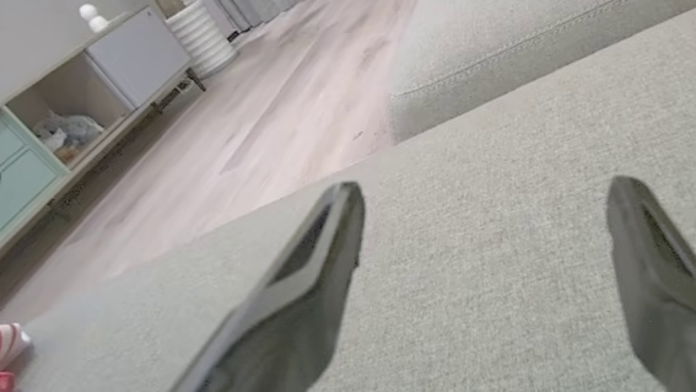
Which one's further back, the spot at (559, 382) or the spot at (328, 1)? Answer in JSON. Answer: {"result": "spot at (328, 1)"}
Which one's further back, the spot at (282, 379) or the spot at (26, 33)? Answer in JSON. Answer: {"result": "spot at (26, 33)"}
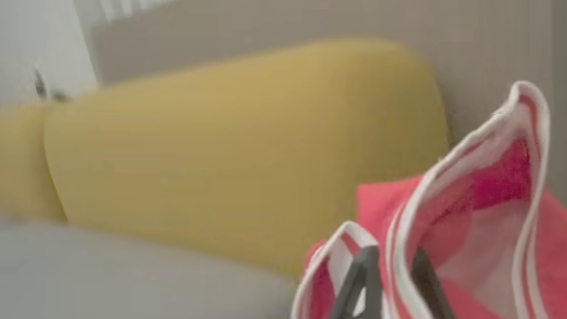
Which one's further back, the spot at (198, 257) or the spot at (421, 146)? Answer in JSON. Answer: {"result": "spot at (198, 257)"}
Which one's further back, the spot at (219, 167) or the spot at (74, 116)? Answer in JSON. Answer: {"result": "spot at (74, 116)"}
